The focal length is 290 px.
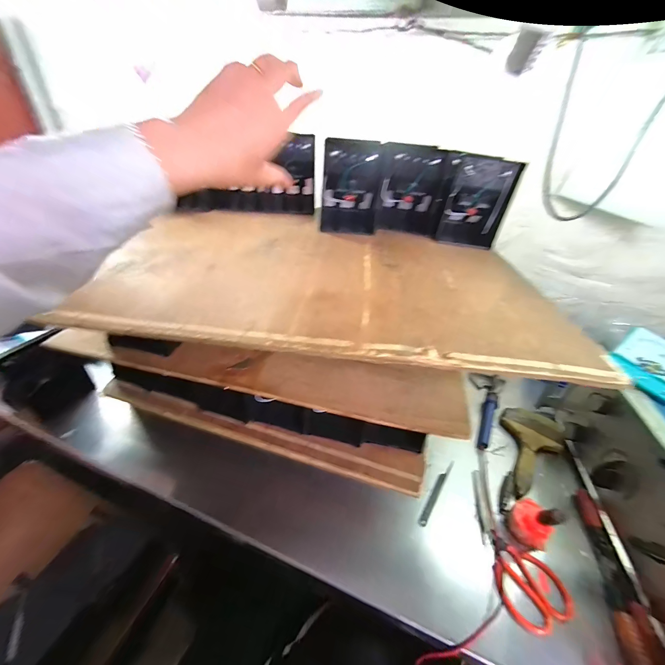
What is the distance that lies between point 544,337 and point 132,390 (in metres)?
0.650

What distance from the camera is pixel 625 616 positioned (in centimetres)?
33.5

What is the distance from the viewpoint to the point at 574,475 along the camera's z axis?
482 mm

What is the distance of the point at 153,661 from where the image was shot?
2.426 ft

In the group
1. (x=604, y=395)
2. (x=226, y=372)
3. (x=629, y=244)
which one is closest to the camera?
(x=226, y=372)

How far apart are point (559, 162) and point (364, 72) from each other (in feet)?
1.555

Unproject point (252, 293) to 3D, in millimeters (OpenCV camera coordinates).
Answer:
(-87, -43, 316)

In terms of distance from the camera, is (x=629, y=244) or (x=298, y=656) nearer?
(x=298, y=656)

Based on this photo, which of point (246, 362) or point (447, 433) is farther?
point (246, 362)

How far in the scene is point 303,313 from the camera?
29.3 centimetres

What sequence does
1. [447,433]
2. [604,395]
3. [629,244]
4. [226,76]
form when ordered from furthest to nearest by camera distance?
[629,244], [604,395], [447,433], [226,76]

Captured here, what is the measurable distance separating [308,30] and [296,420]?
2.569 feet

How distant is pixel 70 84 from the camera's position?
1.034m

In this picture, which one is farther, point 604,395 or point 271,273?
point 604,395

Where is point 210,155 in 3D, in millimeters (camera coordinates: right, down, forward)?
(-94, -136, 222)

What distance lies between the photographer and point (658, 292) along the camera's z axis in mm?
674

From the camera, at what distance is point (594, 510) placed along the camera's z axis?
0.430m

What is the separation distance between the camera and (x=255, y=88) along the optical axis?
24.0 cm

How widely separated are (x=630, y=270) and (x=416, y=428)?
705 mm

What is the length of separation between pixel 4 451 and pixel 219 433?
1.262 m

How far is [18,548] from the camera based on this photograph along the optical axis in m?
0.609

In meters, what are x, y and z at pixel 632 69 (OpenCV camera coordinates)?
(0.538, -0.471, 0.520)

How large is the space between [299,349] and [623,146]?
2.570 ft
